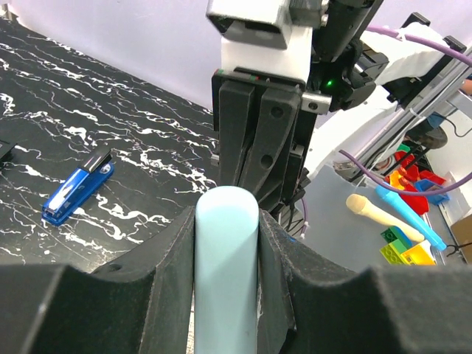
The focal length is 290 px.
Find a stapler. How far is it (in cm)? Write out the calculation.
Pixel: (96, 169)
Opposite edges: (45, 219), (110, 154)
Size in the image = √((110 − 45)² + (219 − 154)²) = 92 px
True size ≈ 14.5 cm
Depth = focal length × true size / size in the image = 290 × 14.5 / 92 = 45.7 cm
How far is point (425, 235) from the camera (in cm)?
76.7
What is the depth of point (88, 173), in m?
0.470
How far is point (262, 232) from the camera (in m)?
0.115
